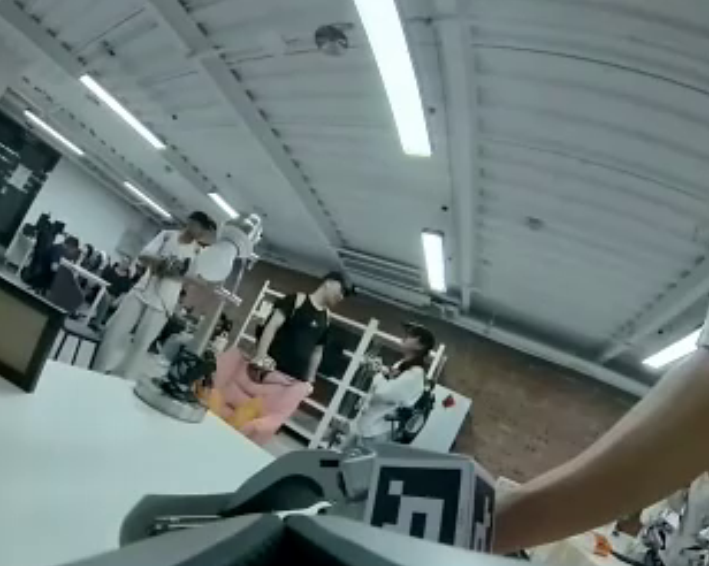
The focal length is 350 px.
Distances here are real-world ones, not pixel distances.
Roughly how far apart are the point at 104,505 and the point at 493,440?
4585mm

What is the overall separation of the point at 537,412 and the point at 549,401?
209 mm

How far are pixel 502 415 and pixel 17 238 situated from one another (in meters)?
6.774

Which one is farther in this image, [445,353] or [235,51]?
[445,353]

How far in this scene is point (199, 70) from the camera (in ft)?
8.258

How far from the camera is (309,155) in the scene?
11.629 ft

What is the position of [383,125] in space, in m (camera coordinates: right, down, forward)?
(0.253, -1.262, 2.761)

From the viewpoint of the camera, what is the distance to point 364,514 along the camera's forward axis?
0.587 feet

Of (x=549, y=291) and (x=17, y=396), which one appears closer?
(x=17, y=396)

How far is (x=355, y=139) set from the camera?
120.00 inches

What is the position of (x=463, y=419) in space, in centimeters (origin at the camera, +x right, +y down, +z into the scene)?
(139.2, 164.3, 407.8)

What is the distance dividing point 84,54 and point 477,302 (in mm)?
5678

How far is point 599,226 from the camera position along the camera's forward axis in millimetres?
2619

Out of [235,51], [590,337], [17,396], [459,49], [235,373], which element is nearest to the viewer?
[17,396]

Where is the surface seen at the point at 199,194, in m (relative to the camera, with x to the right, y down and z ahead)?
(-2.291, -1.404, 4.907)

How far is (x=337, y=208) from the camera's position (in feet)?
14.145

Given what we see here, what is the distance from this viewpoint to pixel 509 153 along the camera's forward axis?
2462 mm

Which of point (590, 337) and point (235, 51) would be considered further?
point (590, 337)

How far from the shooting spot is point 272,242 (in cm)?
571.7

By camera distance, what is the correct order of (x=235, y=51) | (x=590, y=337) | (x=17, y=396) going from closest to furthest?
1. (x=17, y=396)
2. (x=235, y=51)
3. (x=590, y=337)

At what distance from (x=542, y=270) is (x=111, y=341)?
404.5 cm

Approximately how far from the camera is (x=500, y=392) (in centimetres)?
420.5

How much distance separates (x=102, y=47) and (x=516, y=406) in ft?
20.098
